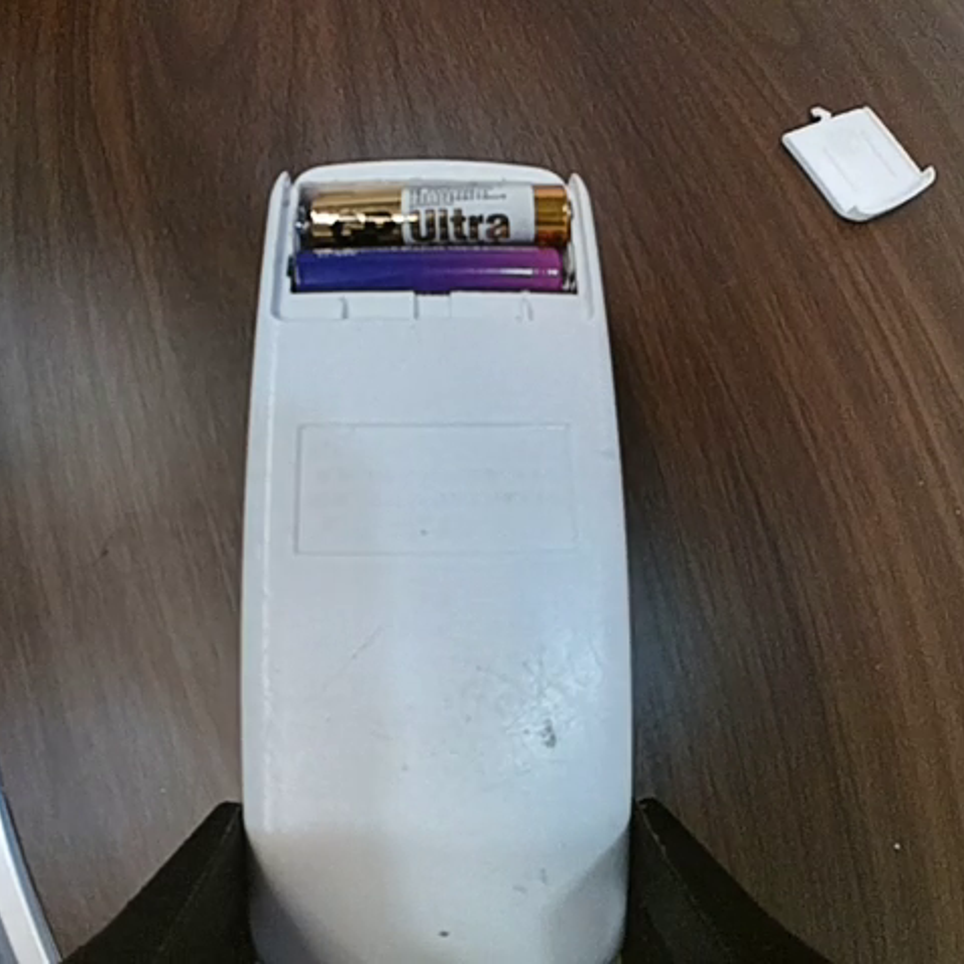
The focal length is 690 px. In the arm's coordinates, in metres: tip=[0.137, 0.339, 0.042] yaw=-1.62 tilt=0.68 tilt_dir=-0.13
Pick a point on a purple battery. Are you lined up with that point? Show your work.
Purple battery: pixel (370, 269)
Where the gripper would land if it went straight down: (427, 799)
Error right in the image ≈ -0.010 m
Error up in the image ≈ 0.086 m
Image right, in the arm's axes = (cos(yaw), sin(yaw)) = (cos(-1.62), sin(-1.62)) = (-0.049, -0.999)
Image up, in the arm's axes = (-sin(yaw), cos(yaw)) = (0.999, -0.049)
Move = error right · image right + error up · image up = -0.010 · (-0.049, -0.999) + 0.086 · (0.999, -0.049) = (0.086, 0.006) m
Goal = tip + move = (0.137, 0.339) + (0.086, 0.006) = (0.223, 0.345) m
Length of the move = √(0.086² + 0.006²) = 0.086 m
Lined up (within 0.02 m)? 0.086 ≥ 0.02, so no
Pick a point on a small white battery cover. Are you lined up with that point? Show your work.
Small white battery cover: pixel (850, 156)
Where the gripper would land if it went straight down: (427, 799)
Error right in the image ≈ 0.130 m
Error up in the image ≈ 0.164 m
Image right, in the arm's axes = (cos(yaw), sin(yaw)) = (cos(-1.62), sin(-1.62)) = (-0.049, -0.999)
Image up, in the arm's axes = (-sin(yaw), cos(yaw)) = (0.999, -0.049)
Move = error right · image right + error up · image up = 0.130 · (-0.049, -0.999) + 0.164 · (0.999, -0.049) = (0.157, -0.138) m
Goal = tip + move = (0.137, 0.339) + (0.157, -0.138) = (0.294, 0.201) m
Length of the move = √(0.157² + (-0.138)²) = 0.209 m
Lined up (within 0.02 m)? 0.209 ≥ 0.02, so no
